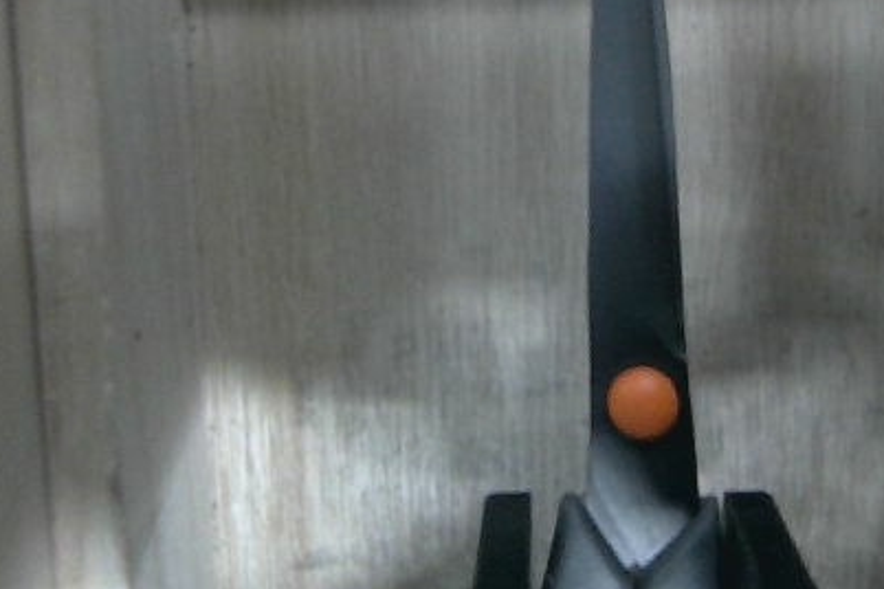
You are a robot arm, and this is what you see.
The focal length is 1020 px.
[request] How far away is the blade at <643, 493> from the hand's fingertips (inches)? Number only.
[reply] 1.0
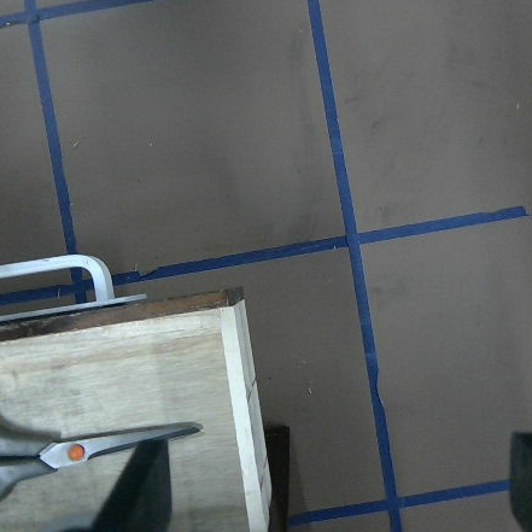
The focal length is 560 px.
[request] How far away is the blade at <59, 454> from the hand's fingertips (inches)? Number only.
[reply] 10.9
